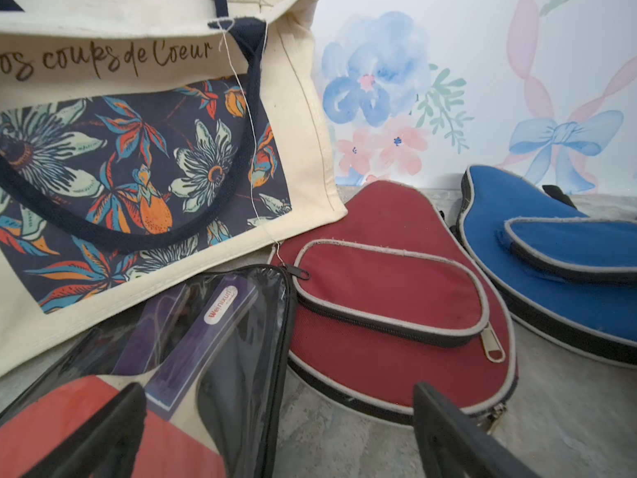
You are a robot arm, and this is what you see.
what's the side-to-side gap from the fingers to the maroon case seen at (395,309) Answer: Maybe 8.2 cm to the right.
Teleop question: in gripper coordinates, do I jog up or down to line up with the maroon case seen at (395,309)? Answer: It's down.
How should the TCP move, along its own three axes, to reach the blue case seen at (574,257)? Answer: It's 24.7 cm to the right, 3.2 cm down and 13.6 cm forward.
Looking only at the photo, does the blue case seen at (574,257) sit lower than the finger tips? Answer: No.
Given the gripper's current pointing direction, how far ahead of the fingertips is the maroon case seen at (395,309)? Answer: About 9.0 cm, forward only.
